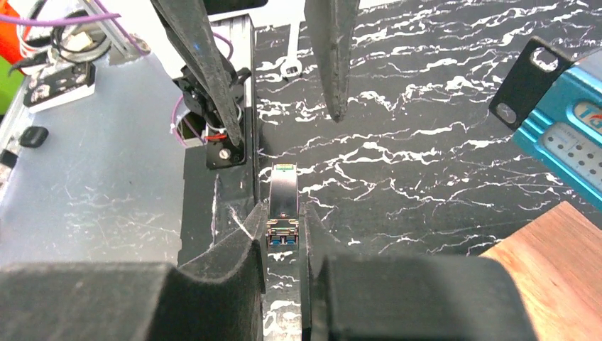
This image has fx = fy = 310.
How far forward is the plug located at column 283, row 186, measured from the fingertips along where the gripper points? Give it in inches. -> 0.3 in
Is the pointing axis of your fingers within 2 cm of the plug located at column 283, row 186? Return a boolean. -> true
